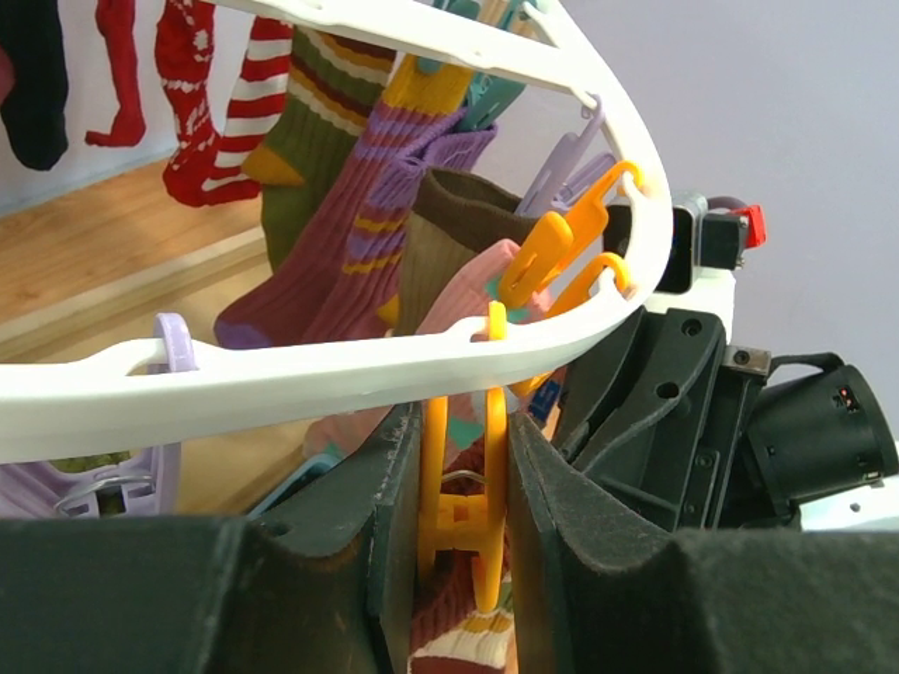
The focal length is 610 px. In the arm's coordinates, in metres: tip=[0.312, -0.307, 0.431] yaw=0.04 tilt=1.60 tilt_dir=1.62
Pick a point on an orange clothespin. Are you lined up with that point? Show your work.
Orange clothespin: at (465, 523)
Spot straight below the gripper: (464, 418)
Offset right in the picture ≈ 0.000 m
Offset up in the picture ≈ -0.029 m
Picture right, in the arm's axes = (cos(yaw), sin(yaw)) = (cos(0.04), sin(0.04)) = (0.999, 0.040)
Picture up, in the arm's axes = (-sin(yaw), cos(yaw)) = (-0.040, 0.999)
Move = offset right × picture right + offset up × picture up = 0.000 × (0.999, 0.040) + (-0.029) × (-0.040, 0.999) = (0.001, -0.029) m
New position = tip + move = (0.312, -0.307) + (0.001, -0.029) = (0.313, -0.336) m
Length of the move = √(0.001² + (-0.029)²) = 0.029 m
Lined up (within 0.02 m)? 0.029 ≥ 0.02, so no
